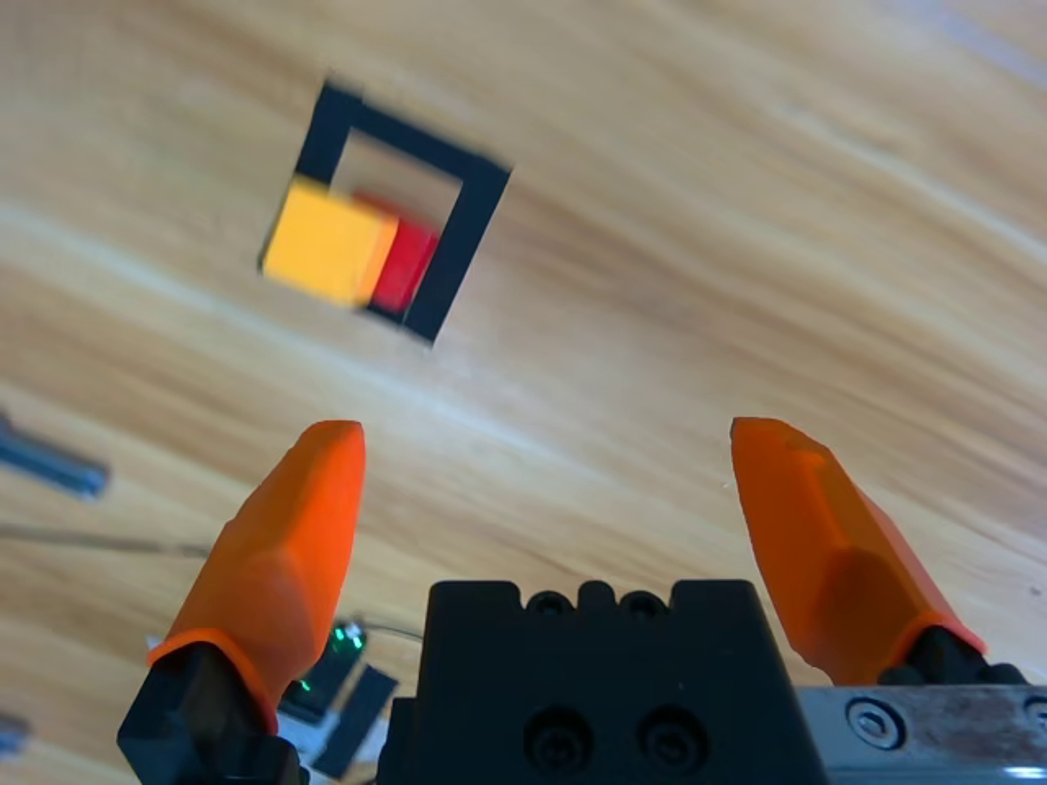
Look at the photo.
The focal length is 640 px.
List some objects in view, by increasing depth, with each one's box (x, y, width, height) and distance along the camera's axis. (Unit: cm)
- yellow block: [263, 177, 136, 129]; 25.8 cm
- red block: [371, 218, 69, 94]; 31.7 cm
- black square frame: [294, 80, 216, 263]; 31.9 cm

